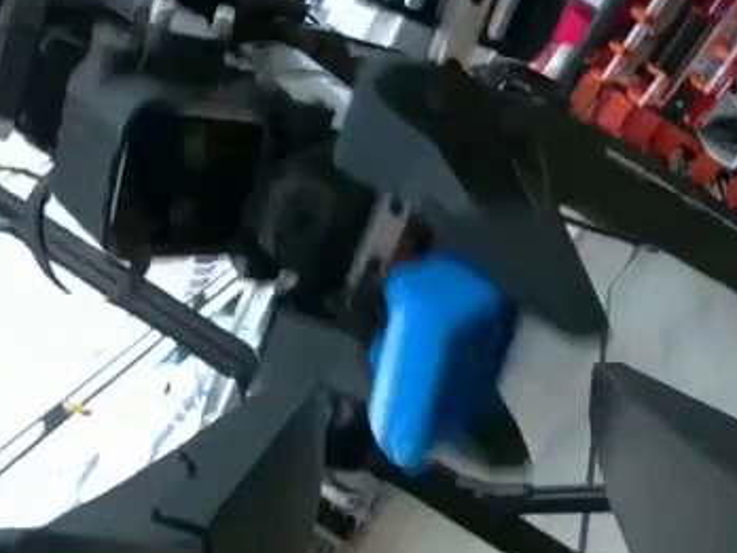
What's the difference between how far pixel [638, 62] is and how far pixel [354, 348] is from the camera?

Around 72.1 inches

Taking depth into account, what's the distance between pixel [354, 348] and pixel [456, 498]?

Around 21.7 inches

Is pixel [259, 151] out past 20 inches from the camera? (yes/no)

No

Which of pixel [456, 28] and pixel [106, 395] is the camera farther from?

Pixel [106, 395]

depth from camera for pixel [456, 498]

Around 27.2 inches

